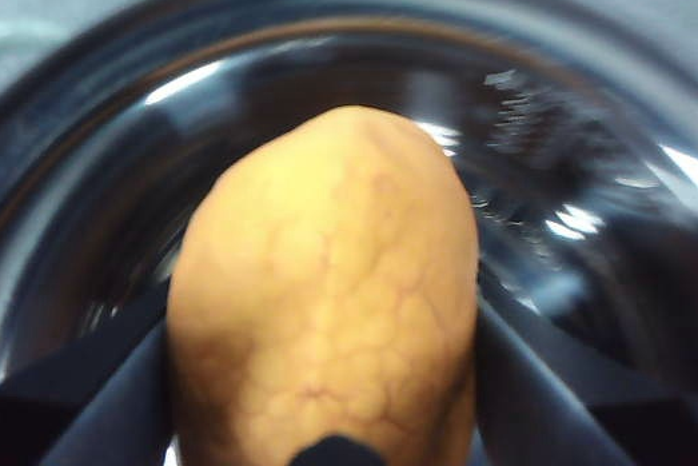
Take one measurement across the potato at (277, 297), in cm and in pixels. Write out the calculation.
Real span ≈ 5.3 cm
Edges: (168, 297), (477, 297)
Span in pixels = 477 - 168 = 309 px
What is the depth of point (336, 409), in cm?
8.1
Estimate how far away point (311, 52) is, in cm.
17.7
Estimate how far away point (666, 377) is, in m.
0.177
